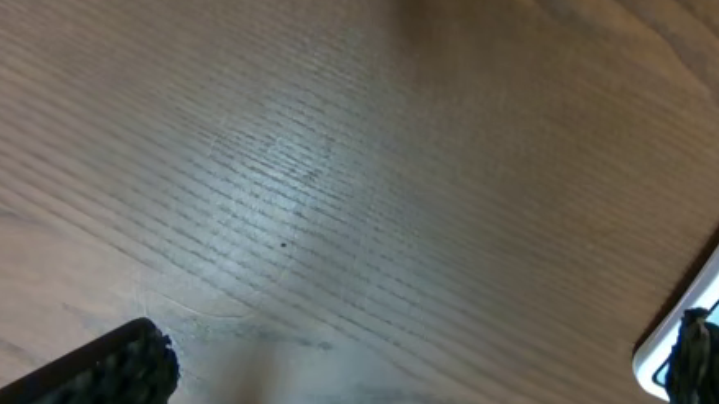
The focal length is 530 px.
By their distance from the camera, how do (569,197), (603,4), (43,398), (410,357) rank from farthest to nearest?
1. (410,357)
2. (569,197)
3. (603,4)
4. (43,398)

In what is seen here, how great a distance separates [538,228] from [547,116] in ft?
0.168

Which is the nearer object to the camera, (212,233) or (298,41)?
(298,41)

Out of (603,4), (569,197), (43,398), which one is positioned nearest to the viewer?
(43,398)

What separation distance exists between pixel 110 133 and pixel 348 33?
0.111m

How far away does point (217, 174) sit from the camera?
0.793 feet

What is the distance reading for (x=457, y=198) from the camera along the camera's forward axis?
9.26 inches

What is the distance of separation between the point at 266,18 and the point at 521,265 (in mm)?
156

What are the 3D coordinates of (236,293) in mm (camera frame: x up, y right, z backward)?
(-42, -56, -258)

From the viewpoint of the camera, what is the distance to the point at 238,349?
26.7cm

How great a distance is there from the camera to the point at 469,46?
0.215m

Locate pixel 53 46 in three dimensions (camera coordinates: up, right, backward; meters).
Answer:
(0.065, -0.126, -0.231)

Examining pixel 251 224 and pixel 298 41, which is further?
pixel 251 224

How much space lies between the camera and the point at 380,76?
0.222 meters

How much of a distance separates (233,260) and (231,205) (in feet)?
0.087

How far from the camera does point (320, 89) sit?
226 mm

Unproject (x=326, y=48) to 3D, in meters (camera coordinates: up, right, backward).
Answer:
(0.064, -0.013, -0.221)

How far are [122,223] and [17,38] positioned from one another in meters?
0.087

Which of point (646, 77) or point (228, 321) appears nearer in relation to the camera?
point (646, 77)

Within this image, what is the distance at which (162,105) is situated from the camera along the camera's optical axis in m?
0.235

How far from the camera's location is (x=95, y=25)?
0.227m

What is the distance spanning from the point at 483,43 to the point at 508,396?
0.172 meters

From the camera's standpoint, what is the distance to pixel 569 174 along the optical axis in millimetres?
227
